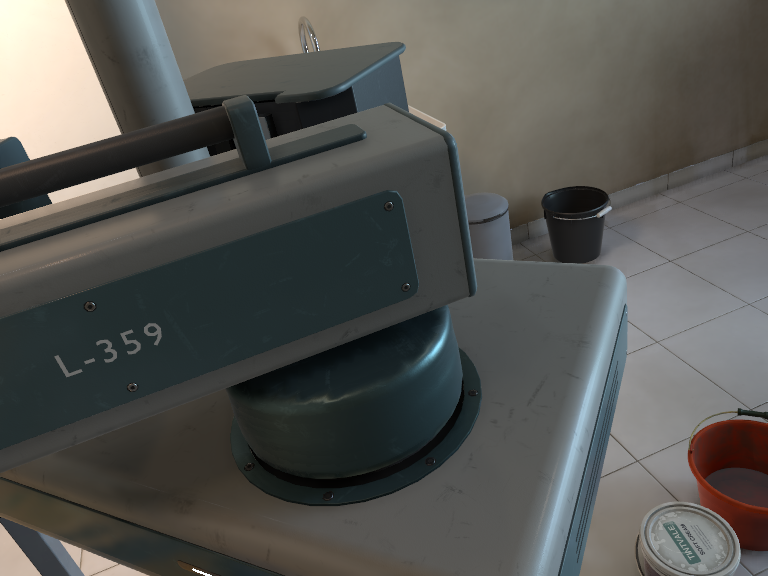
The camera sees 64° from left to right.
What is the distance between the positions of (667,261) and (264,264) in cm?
264.9

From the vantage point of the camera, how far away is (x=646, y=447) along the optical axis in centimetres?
180.6

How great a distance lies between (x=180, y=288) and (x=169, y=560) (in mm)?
187

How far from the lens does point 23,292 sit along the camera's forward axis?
0.769 ft

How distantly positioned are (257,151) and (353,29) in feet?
7.297

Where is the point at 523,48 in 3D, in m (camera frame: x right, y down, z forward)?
(0.576, -0.989, 2.561)

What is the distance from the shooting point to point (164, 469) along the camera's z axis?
0.349m

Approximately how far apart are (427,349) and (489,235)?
2259 mm

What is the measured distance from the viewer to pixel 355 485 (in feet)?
1.020

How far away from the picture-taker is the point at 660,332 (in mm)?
2225

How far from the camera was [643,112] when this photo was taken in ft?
9.503

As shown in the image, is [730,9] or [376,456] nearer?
[376,456]

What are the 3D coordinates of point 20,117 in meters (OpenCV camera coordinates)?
(-0.981, -0.460, 1.673)

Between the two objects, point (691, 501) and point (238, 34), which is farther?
point (238, 34)

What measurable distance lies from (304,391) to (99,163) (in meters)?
0.134

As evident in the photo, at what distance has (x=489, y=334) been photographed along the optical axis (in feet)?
1.297

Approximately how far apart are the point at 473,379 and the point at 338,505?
0.107 meters

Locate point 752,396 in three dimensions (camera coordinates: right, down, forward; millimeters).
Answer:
(1124, 331, 1890)

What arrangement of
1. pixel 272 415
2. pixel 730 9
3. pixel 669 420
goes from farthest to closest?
pixel 730 9 > pixel 669 420 > pixel 272 415

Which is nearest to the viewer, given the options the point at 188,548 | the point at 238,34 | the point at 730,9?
the point at 188,548

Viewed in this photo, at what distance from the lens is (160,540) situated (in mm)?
340

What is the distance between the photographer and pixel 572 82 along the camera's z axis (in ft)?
8.873

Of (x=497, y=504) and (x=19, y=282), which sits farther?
(x=497, y=504)
